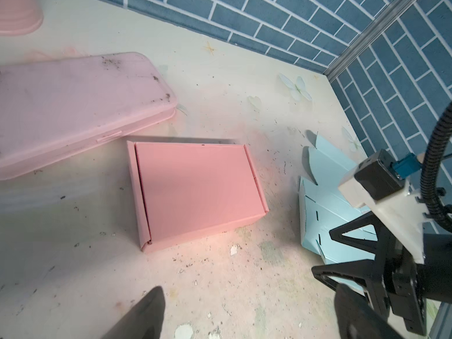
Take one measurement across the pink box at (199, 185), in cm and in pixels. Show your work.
Real size ≈ 15.5 cm
Edge pixels: (134, 194), (258, 177)
Size in the image = sqrt((258 - 134)^2 + (194 - 177)^2) = 125 px
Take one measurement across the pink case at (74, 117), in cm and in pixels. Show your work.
Real size ≈ 10.3 cm
Edge pixels: (68, 58), (79, 153)
Size in the image = sqrt((79 - 68)^2 + (153 - 58)^2) = 96 px
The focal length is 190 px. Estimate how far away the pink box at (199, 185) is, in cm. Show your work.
Depth = focal length * real size / size in the image = 190 * 15.5 / 125 = 23.6 cm
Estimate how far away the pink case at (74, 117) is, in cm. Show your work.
Depth = focal length * real size / size in the image = 190 * 10.3 / 96 = 20.4 cm
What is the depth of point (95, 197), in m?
0.209
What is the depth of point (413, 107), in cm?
56.3
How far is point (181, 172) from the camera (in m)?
0.224
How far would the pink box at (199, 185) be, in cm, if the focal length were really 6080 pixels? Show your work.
Depth = focal length * real size / size in the image = 6080 * 15.5 / 125 = 753.9 cm
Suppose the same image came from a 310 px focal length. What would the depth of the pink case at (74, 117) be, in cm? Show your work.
Depth = focal length * real size / size in the image = 310 * 10.3 / 96 = 33.3 cm
